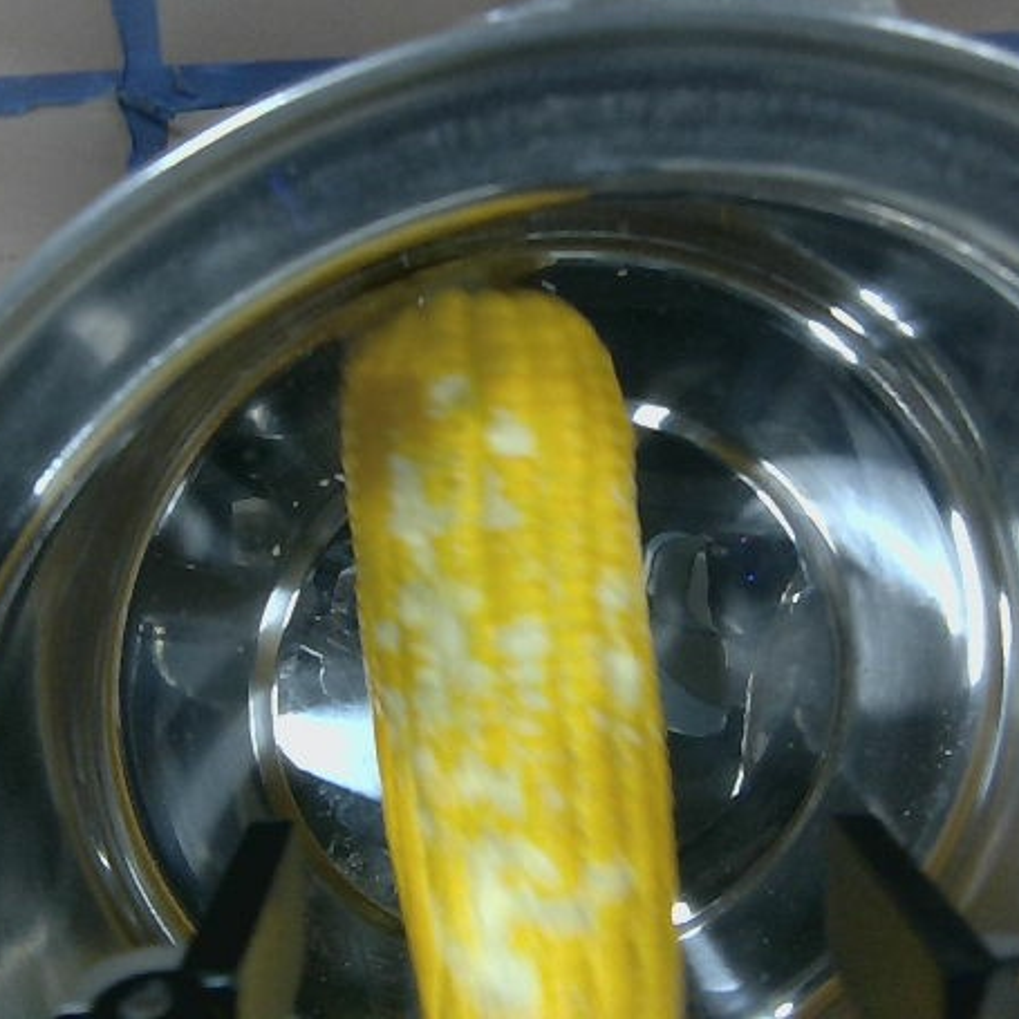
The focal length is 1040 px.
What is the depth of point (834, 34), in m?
0.124
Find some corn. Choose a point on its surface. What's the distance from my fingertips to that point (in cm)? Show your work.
Where the fingertips would meet: at (556, 856), depth ≈ 16.0 cm
Corn: at (487, 442), depth ≈ 16.5 cm
Forward = object depth − fingertip depth = 16.5 − 16.0 = 0.5 cm
Right of the fingertips ≈ -1.1 cm
Down from the fingertips ≈ -6.4 cm
Straight-line distance = √(forward² + right² + down²) = √(0.5² + (-1.1)² + (-6.4)²) = 6.5 cm
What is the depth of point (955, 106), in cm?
13.0
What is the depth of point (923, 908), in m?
0.121
